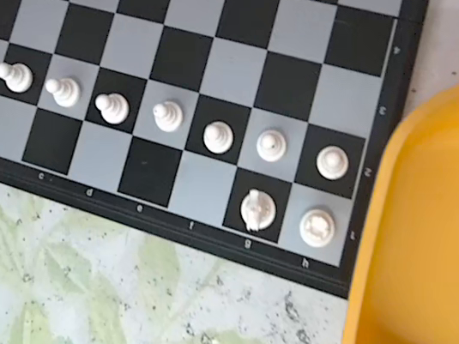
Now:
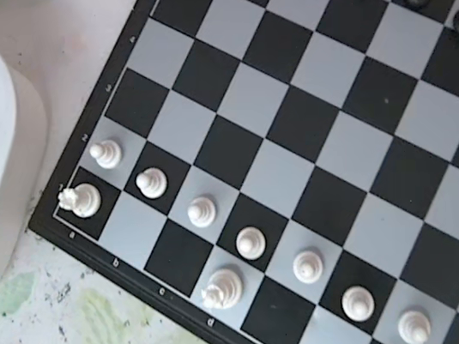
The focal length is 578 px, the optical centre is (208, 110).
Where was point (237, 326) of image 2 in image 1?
[113, 189]
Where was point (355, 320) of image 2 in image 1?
[219, 153]
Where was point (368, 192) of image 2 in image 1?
[214, 37]
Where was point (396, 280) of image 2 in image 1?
[251, 108]
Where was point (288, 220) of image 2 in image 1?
[147, 81]
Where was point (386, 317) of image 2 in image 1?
[247, 145]
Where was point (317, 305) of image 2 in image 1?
[183, 151]
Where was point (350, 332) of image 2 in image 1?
[216, 166]
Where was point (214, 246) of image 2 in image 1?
[82, 122]
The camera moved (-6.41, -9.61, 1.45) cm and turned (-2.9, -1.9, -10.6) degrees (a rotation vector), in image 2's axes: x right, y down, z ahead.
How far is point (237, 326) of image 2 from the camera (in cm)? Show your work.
Same point in image 1: (113, 189)
Lens distortion: small, but non-square pixels can throw off triangulation
Depth by eye ≈ 32.0 cm
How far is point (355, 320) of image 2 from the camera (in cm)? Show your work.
Same point in image 1: (219, 153)
Lens distortion: small, but non-square pixels can throw off triangulation
Depth by eye ≈ 30.8 cm
